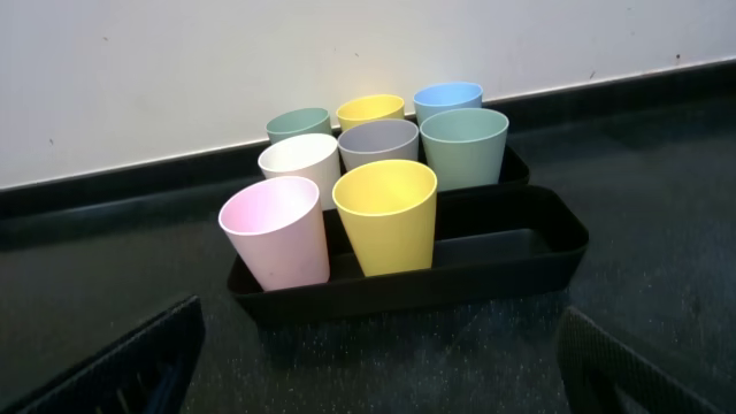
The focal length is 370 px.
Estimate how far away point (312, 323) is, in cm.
28.5
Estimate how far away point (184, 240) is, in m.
0.410
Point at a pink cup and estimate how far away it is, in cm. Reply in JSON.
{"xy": [280, 205], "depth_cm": 30.0}
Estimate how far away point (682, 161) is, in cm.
37.2
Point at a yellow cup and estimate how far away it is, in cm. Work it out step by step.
Pixel: (384, 193)
Endpoints: (381, 161), (396, 272)
Apparent size = √((396 - 381)² + (272 - 161)²) = 112 px
Physical size ≈ 8.7 cm
Depth = focal length · physical size / apparent size = 370 · 8.7 / 112 = 28.7 cm
